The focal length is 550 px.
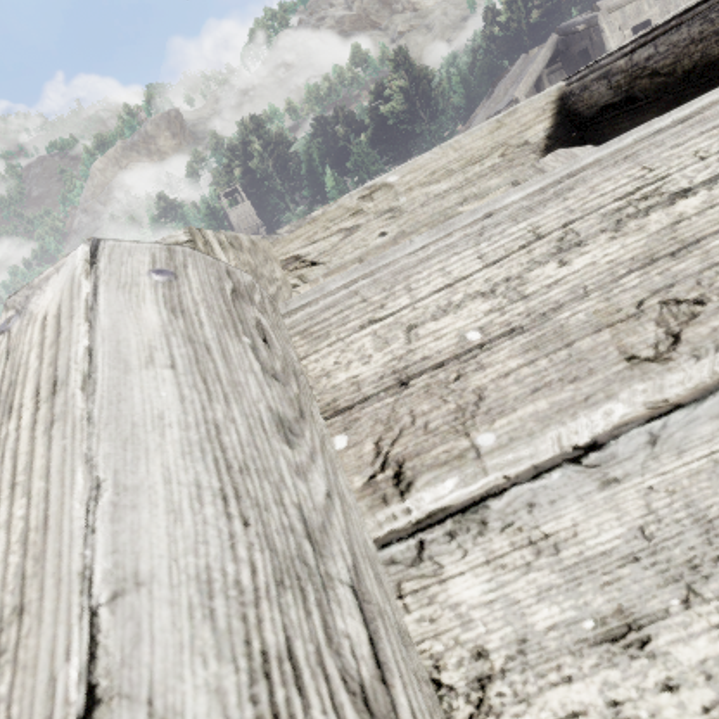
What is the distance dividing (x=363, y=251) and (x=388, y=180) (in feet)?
1.53

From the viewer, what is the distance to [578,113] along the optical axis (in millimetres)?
3420

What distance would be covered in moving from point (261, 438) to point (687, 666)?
0.51 metres

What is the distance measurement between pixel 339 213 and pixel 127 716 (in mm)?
3384

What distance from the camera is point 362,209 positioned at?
3.56 m

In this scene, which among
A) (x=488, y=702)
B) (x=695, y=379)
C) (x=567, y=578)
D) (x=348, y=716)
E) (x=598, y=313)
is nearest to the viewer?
(x=348, y=716)

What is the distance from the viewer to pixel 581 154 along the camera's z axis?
1.27 m

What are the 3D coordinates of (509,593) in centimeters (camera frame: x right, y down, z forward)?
(18, 28, 66)

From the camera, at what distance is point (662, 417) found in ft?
2.44

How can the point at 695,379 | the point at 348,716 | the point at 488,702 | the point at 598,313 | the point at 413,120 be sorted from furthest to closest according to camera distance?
the point at 413,120 → the point at 598,313 → the point at 695,379 → the point at 488,702 → the point at 348,716

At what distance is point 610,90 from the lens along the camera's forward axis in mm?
3031

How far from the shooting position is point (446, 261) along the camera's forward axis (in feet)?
3.63

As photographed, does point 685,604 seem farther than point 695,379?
No

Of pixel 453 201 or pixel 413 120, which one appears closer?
pixel 453 201

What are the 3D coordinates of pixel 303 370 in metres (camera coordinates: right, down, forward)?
(-0.10, 0.02, 0.98)

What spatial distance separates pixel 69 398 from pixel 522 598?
0.59m

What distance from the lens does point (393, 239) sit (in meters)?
3.62

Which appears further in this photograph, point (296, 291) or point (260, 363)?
point (296, 291)

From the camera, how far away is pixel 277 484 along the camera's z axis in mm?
627

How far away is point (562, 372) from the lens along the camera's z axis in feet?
2.76

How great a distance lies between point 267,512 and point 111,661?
201mm

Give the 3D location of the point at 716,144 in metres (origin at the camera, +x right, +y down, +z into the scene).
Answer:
(0.67, -0.41, 1.07)

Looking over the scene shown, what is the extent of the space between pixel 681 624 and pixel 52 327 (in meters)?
0.88
